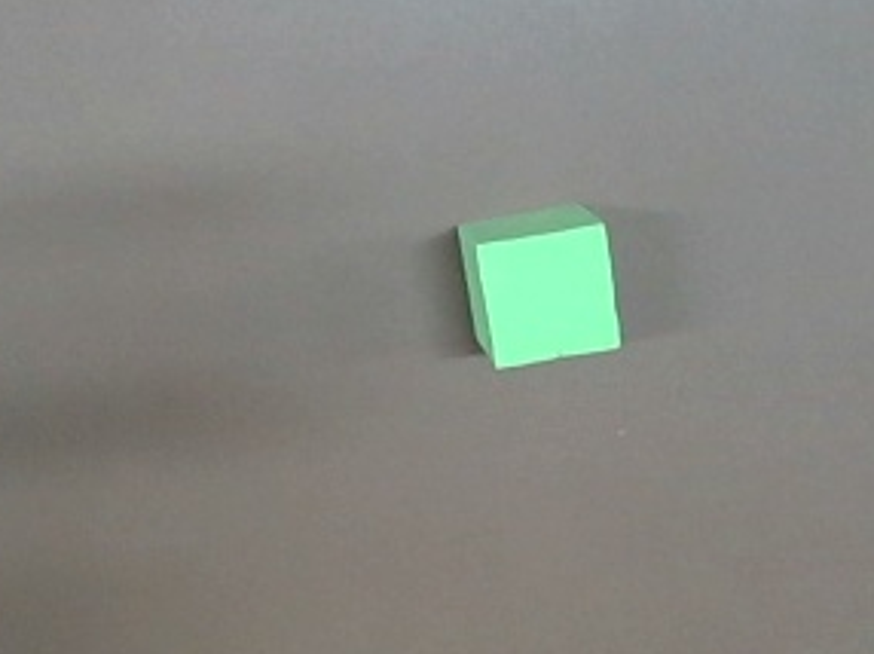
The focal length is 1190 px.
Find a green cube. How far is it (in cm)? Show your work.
Pixel: (539, 264)
Edge pixels: (529, 215), (554, 359)
Apparent span = sqrt((554 - 529)**2 + (359 - 215)**2) = 146 px
Real span ~ 6.8 cm
Distance = focal length * real span / apparent span = 1190 * 6.8 / 146 = 55.4 cm
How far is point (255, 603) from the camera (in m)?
0.637
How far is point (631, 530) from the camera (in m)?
0.627
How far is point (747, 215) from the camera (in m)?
0.583
